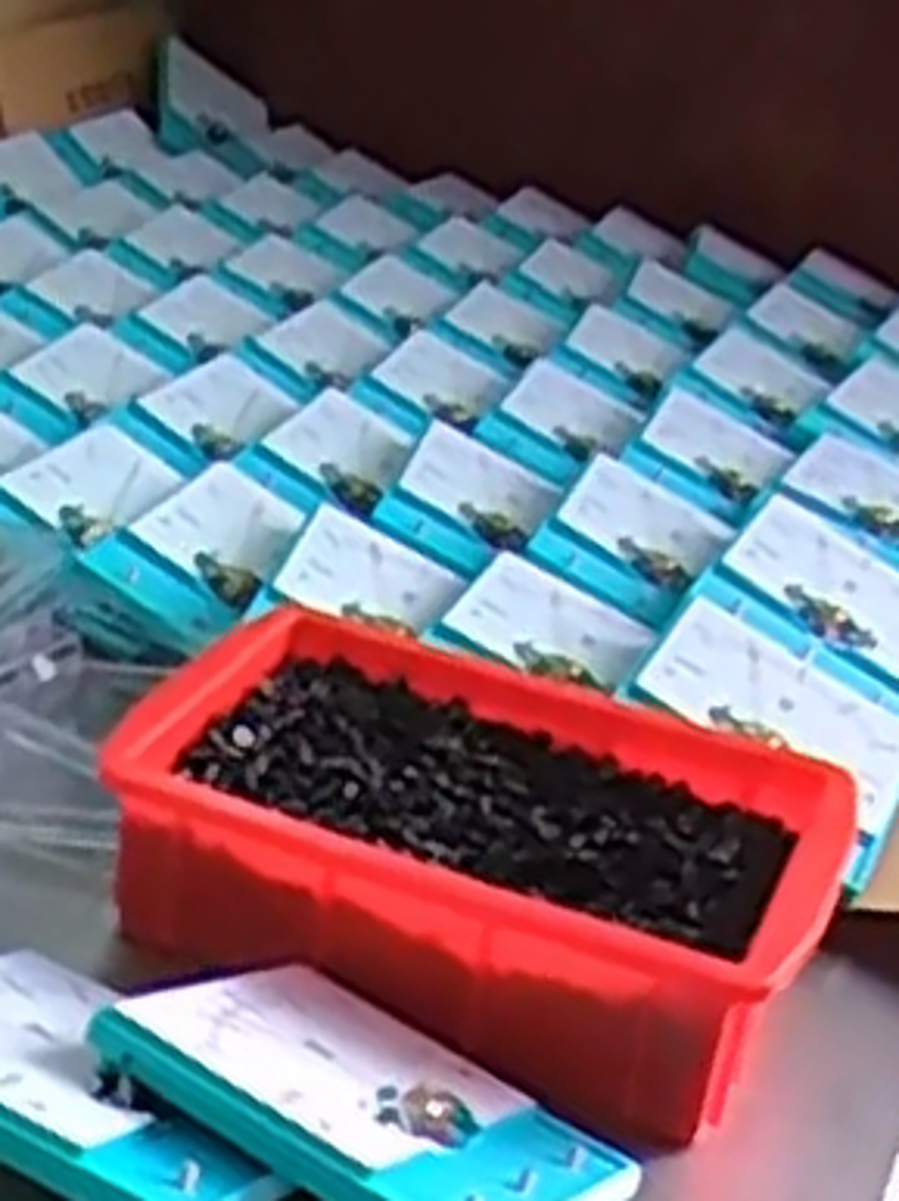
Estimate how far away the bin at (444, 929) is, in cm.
60.6
